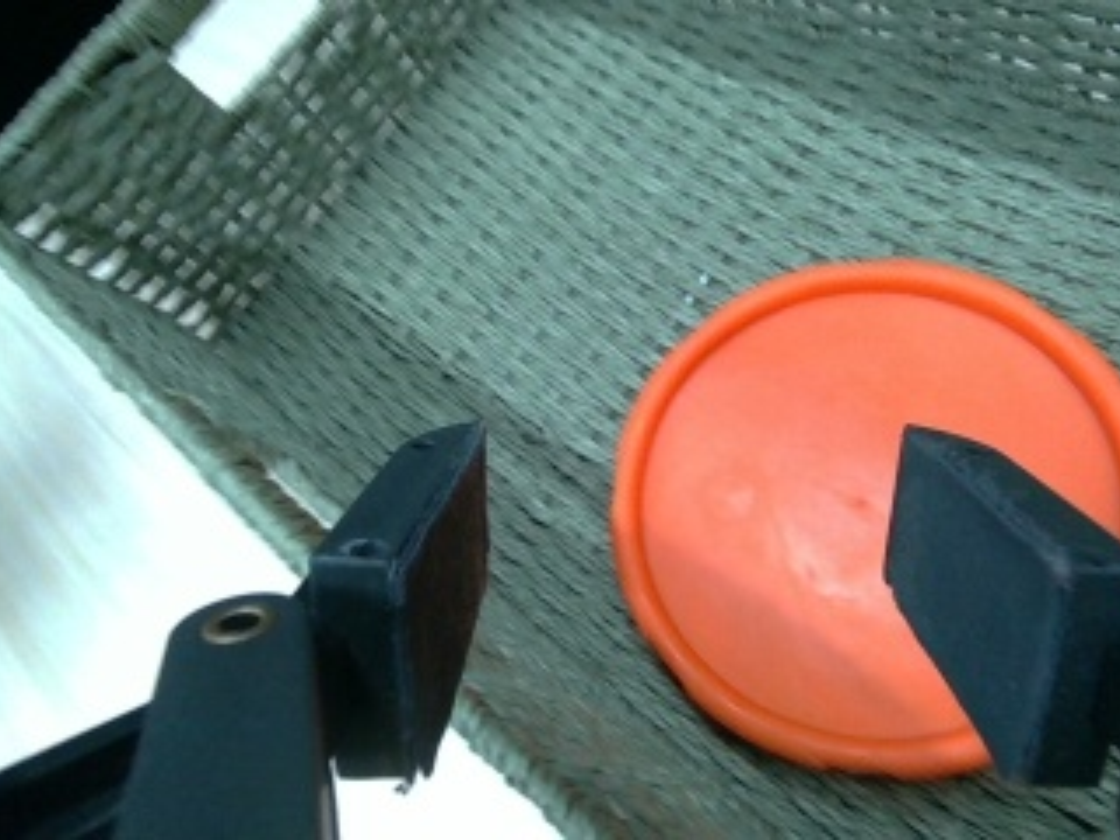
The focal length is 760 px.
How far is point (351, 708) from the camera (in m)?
0.07
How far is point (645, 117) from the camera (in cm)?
31.5
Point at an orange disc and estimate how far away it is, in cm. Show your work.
Location: (859, 348)
Opposite edges: (690, 694), (1065, 326)
Apparent span = sqrt((1065 - 690)^2 + (694 - 326)^2) = 525 px
Real span: about 14.6 cm
Distance = focal length * real span / apparent span = 760 * 14.6 / 525 = 21.1 cm
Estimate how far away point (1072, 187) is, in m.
0.25
